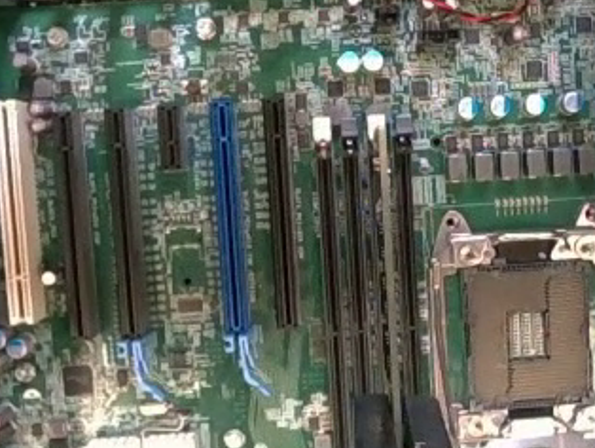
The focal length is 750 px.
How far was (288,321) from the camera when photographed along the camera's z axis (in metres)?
0.299

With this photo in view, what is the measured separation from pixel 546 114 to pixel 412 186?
0.062 m

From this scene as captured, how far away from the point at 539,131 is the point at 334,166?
8.4cm

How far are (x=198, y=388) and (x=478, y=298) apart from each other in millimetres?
120

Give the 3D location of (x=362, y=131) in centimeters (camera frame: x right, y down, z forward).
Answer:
(2.6, -3.7, 29.5)

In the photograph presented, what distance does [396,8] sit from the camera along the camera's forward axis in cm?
27.8

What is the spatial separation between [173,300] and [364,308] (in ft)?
0.254

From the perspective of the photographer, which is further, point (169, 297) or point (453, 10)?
point (169, 297)

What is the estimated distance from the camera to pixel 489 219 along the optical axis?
29.8 cm

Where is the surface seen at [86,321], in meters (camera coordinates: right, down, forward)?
(-0.082, 0.038, 0.297)

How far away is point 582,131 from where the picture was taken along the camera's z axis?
293 millimetres

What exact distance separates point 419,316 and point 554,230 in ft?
0.211

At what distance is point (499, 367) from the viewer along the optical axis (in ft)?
0.985

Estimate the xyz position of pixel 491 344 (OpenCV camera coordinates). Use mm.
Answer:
(79, 49, 300)

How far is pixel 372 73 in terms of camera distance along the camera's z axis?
0.296 m

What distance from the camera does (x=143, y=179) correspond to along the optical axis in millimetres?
303

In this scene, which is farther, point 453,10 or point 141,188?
point 141,188

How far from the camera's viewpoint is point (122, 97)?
0.301 m

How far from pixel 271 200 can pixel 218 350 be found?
0.065 metres

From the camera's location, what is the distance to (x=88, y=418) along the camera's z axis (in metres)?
0.310
